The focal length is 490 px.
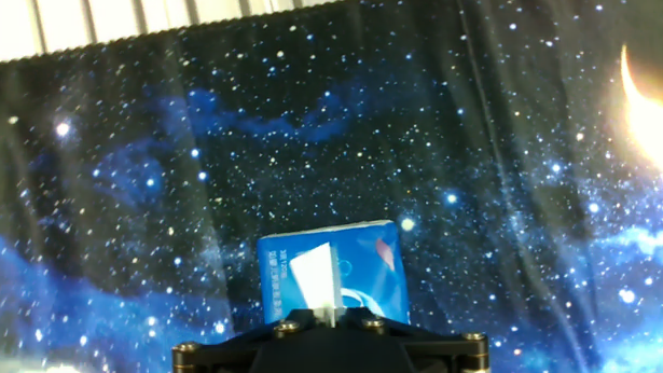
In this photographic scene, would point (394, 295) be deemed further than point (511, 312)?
No

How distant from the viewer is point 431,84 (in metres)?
0.36

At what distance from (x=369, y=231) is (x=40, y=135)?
25.9 cm

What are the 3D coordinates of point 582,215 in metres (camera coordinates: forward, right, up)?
(0.353, 0.182, -0.021)

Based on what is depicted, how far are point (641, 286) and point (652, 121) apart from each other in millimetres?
120

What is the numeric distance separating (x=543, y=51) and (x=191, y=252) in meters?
0.30

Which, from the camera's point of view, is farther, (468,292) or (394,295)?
(468,292)

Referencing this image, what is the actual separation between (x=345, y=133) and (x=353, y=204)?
53 mm

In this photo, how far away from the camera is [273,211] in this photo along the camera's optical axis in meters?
0.36

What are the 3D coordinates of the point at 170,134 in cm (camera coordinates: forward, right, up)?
(36.6, -12.0, 3.9)

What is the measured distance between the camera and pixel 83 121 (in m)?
0.37

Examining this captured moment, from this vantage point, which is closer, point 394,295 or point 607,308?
point 394,295

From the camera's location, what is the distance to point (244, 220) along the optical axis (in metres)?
0.36

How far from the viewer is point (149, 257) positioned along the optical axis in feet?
1.19

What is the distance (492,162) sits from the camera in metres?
0.36

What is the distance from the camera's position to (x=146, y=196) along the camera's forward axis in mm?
364

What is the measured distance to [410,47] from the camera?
365 mm

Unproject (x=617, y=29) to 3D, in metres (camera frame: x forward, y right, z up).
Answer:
(0.361, 0.211, 0.116)

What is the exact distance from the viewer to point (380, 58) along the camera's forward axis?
0.36m

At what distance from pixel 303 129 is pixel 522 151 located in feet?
0.53

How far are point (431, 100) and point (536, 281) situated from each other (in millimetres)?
152
